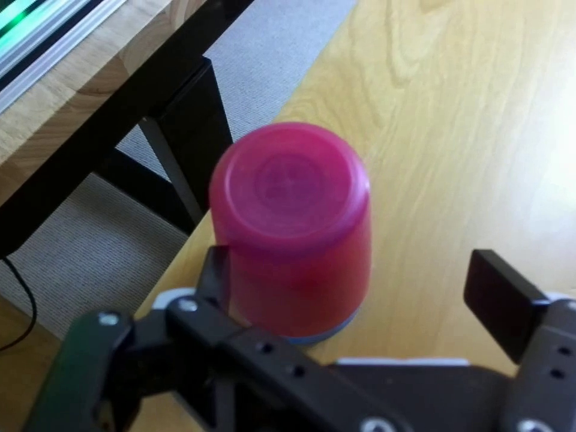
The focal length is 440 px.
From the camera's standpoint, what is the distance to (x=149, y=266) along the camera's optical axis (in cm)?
107.3

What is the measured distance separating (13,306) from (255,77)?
906mm

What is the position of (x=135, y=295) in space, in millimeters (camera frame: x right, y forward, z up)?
(-369, 1047, -193)

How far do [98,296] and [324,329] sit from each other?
38.43 inches

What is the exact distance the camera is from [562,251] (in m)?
0.245

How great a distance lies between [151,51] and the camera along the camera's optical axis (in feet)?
1.304

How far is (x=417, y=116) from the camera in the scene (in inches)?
11.23

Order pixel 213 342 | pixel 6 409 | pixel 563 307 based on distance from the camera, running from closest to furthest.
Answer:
1. pixel 213 342
2. pixel 563 307
3. pixel 6 409

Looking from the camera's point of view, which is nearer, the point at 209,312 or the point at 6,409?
the point at 209,312

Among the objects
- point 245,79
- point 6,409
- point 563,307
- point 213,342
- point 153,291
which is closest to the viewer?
point 213,342

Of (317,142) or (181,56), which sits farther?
(181,56)

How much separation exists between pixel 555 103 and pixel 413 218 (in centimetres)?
12.2

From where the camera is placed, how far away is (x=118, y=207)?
1.143 metres

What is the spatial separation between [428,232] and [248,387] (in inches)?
7.43

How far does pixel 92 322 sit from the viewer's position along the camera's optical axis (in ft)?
0.333

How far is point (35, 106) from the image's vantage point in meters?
0.343

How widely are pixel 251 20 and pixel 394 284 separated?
4.484 ft

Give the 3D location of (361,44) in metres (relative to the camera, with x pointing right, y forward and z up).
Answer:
(0.051, 0.313, 0.120)

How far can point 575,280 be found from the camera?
0.238 metres

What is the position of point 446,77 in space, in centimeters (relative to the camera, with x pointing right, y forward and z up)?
(10.4, 29.7, 9.2)

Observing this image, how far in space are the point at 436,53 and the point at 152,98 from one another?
0.896 ft

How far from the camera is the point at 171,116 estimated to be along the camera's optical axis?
0.495 metres

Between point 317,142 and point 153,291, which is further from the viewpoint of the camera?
point 153,291
